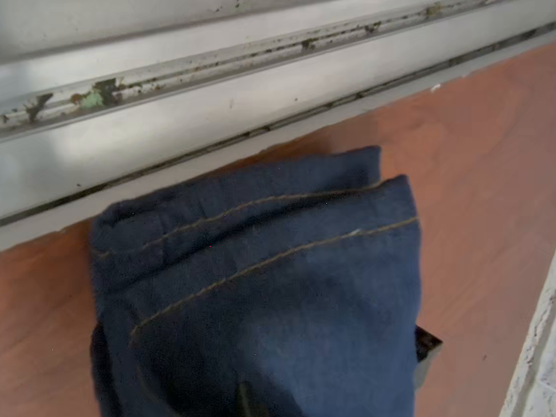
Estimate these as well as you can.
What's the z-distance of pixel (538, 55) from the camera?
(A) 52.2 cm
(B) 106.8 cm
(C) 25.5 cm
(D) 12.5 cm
C
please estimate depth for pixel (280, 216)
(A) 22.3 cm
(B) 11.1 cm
B
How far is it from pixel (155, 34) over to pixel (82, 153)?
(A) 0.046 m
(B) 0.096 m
A
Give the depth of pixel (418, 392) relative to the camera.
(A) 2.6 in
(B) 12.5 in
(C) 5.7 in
B
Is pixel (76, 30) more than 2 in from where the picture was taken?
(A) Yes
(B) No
A
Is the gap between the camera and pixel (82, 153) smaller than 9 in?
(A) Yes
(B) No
A
